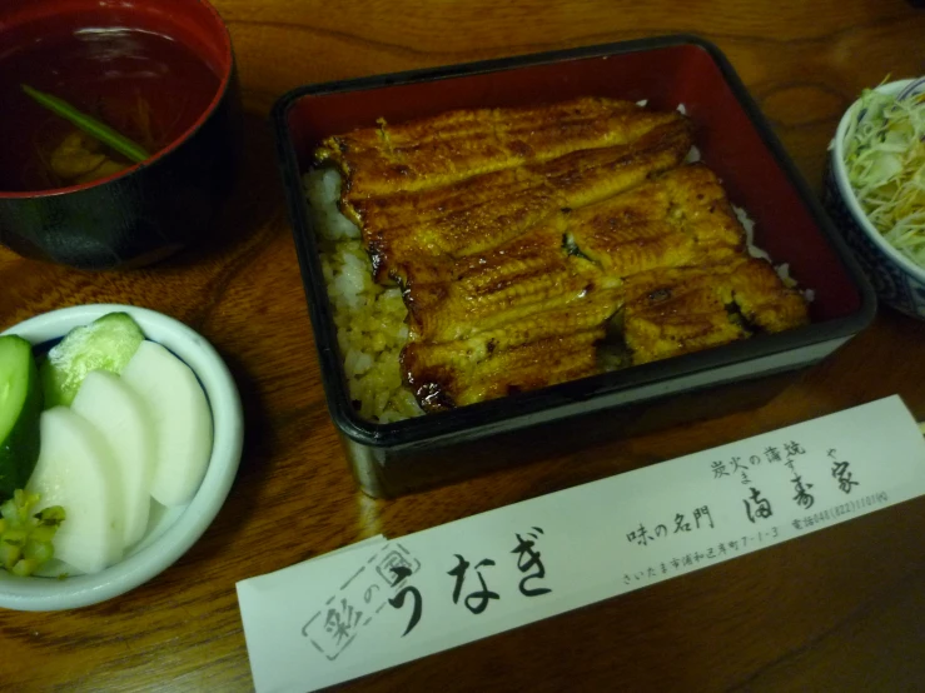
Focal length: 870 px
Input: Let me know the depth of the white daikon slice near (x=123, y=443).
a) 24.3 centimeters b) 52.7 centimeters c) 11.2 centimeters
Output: a) 24.3 centimeters
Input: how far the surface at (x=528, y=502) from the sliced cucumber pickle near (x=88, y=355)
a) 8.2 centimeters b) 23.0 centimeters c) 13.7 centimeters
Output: c) 13.7 centimeters
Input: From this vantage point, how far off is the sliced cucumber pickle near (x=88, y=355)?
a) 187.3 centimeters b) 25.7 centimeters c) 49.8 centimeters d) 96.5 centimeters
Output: b) 25.7 centimeters
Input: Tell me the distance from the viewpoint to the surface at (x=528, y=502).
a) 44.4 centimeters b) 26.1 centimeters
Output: b) 26.1 centimeters
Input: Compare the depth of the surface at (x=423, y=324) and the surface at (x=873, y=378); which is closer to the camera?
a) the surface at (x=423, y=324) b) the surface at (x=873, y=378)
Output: a) the surface at (x=423, y=324)
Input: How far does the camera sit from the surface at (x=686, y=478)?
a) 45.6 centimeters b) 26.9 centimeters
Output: b) 26.9 centimeters
